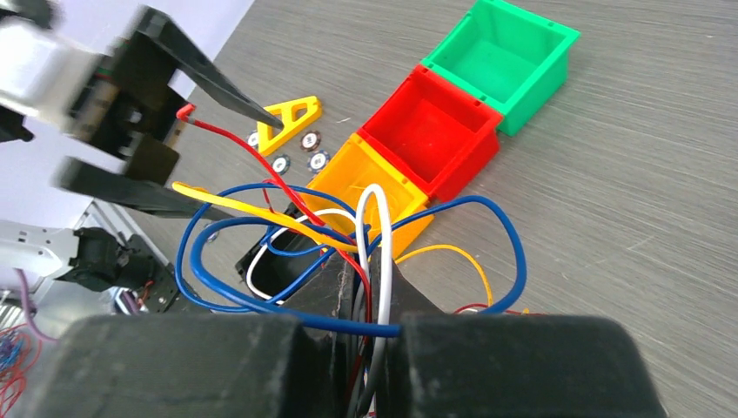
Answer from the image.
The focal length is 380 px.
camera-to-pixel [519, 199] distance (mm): 454
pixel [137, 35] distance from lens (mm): 262
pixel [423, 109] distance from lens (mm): 553
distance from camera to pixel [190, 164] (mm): 753
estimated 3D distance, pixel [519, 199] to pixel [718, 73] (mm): 246
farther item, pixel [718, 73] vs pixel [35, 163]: pixel [35, 163]
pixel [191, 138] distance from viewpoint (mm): 779
